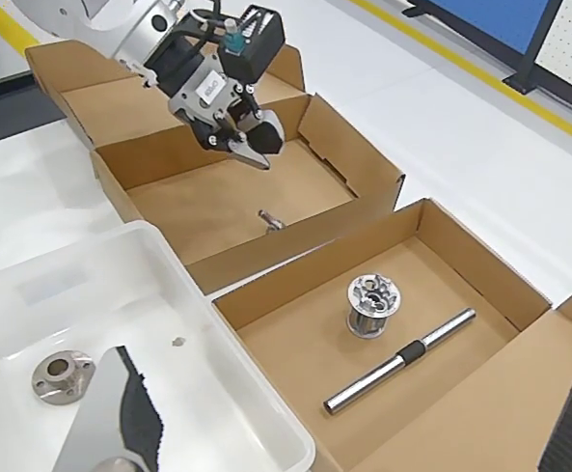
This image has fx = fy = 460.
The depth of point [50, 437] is 43 centimetres.
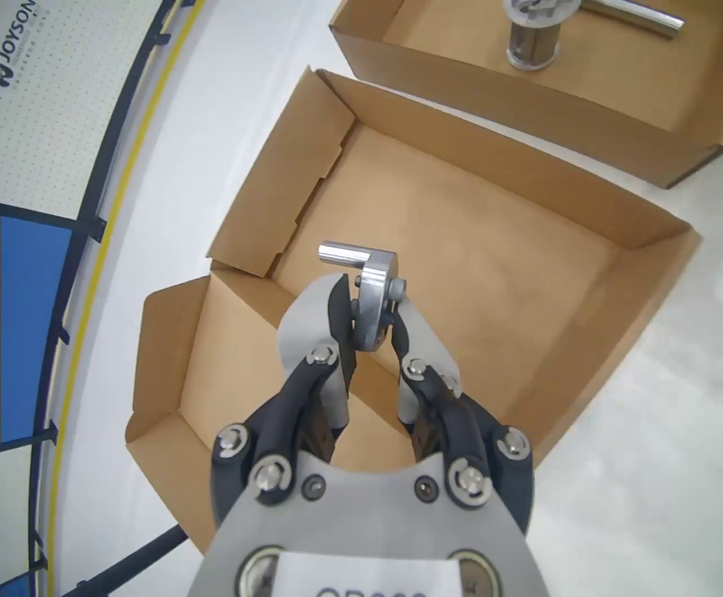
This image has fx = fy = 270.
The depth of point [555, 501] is 21 centimetres.
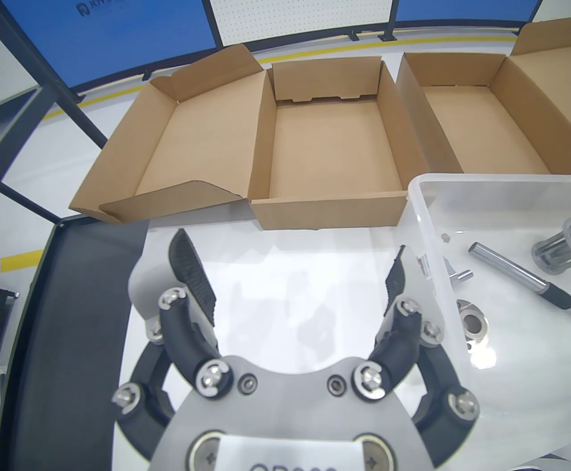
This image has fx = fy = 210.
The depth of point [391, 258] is 27 centimetres.
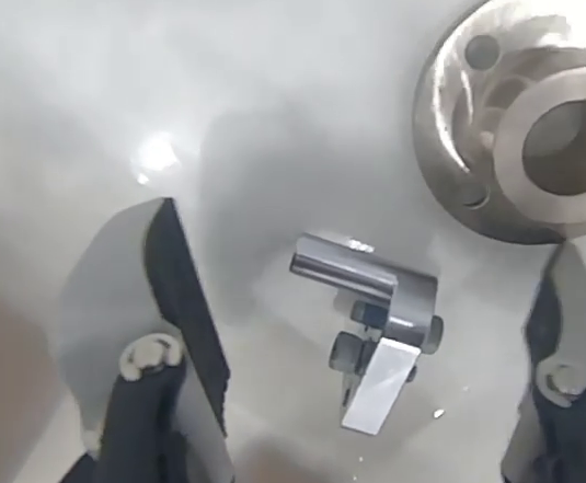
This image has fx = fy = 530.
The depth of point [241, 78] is 11 centimetres.
